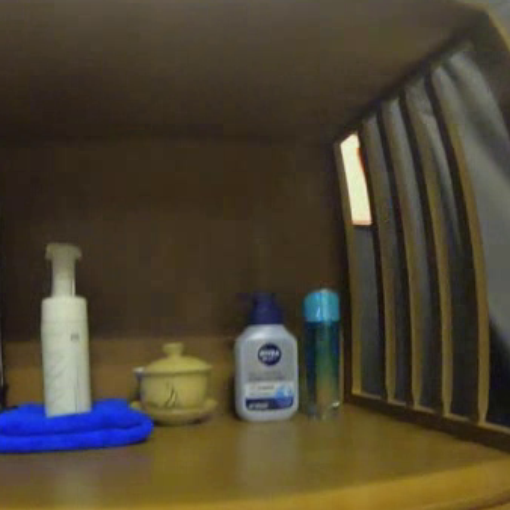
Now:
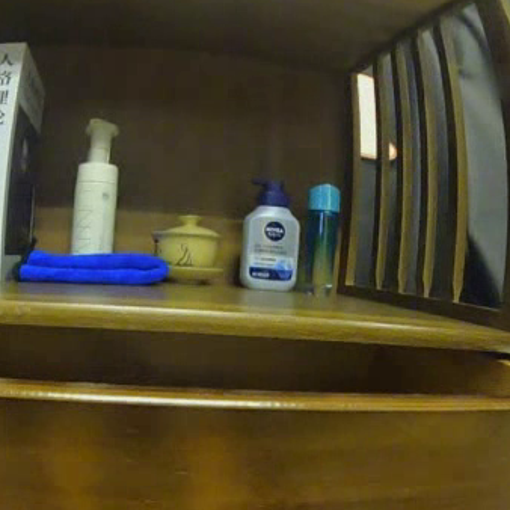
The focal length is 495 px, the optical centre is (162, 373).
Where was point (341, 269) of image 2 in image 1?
[347, 379]
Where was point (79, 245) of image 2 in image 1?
[52, 396]
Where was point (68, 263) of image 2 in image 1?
[40, 429]
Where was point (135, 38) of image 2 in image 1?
[89, 133]
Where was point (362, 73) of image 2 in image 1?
[347, 142]
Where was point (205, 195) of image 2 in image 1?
[189, 309]
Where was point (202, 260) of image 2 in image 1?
[192, 399]
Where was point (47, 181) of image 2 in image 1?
[13, 313]
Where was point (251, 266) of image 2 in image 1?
[247, 397]
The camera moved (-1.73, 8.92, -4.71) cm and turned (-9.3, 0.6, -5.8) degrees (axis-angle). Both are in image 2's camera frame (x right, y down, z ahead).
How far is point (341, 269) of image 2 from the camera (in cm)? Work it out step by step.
Match in image 1: (347, 379)
Lens distortion: too large to triangulate
Estimated depth ≈ 58.8 cm
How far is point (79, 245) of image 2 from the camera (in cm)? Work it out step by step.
Match in image 1: (52, 396)
Lens distortion: too large to triangulate
Estimated depth ≈ 47.9 cm
